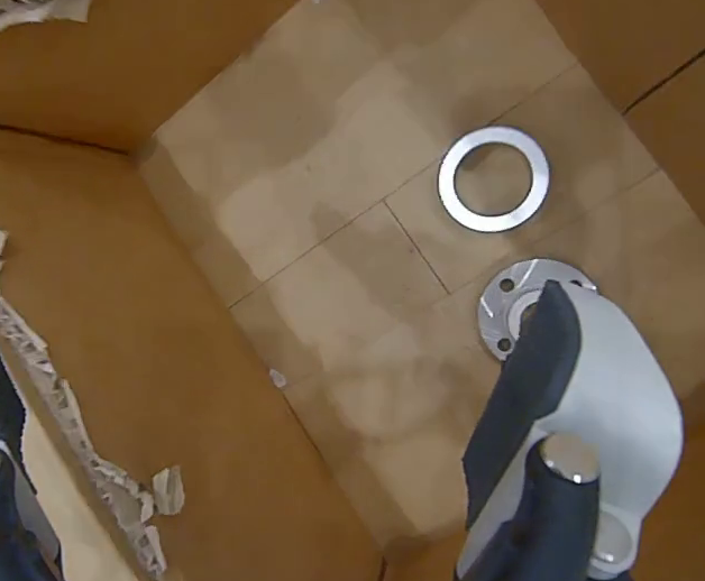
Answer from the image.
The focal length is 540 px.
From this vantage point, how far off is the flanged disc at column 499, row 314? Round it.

It's about 29 cm away.

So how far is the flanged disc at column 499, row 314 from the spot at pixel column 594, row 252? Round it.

They're about 6 cm apart.

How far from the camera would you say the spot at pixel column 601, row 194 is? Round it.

Approximately 28 cm.

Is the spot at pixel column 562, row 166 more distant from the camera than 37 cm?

No

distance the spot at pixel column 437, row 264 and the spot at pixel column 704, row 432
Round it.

I'd say 14 cm.

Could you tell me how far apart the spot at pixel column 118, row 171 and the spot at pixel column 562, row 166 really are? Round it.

Looks like 24 cm.

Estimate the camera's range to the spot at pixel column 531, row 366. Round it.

Around 10 cm.

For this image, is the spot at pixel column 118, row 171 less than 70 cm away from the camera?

Yes

